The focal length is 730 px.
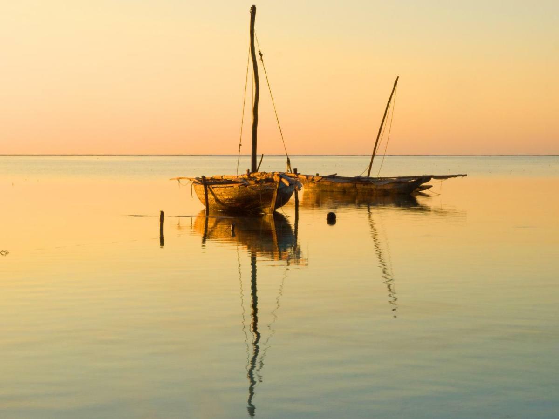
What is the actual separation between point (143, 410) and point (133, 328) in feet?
14.4

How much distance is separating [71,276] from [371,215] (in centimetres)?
2387

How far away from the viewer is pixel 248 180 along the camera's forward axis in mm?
38094

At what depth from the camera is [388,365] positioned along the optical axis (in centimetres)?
1099

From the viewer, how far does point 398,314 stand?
1467 cm

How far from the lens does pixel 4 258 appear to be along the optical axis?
2298cm

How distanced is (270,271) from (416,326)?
7620 millimetres

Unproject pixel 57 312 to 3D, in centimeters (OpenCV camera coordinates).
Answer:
(-451, 209, 1486)

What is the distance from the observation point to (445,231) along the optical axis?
32.0 meters

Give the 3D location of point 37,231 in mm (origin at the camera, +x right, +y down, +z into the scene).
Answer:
(-10516, 960, 31797)

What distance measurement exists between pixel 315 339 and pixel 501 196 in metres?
49.5

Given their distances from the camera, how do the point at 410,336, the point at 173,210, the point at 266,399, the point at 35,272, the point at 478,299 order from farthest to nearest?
the point at 173,210 > the point at 35,272 > the point at 478,299 > the point at 410,336 > the point at 266,399

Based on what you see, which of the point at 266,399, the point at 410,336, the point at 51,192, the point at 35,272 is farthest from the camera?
the point at 51,192

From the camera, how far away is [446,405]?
927 cm

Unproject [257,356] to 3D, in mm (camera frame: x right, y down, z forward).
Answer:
(-342, 2330, 11586)

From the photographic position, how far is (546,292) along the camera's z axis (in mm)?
16922

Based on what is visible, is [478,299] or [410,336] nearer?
[410,336]

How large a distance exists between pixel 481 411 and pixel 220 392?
3.41 m

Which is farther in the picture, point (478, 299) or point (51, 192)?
point (51, 192)

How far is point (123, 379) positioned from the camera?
10.4 meters

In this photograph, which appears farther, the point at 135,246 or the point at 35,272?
the point at 135,246

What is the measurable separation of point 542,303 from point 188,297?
773cm

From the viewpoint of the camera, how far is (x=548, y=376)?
10398 mm
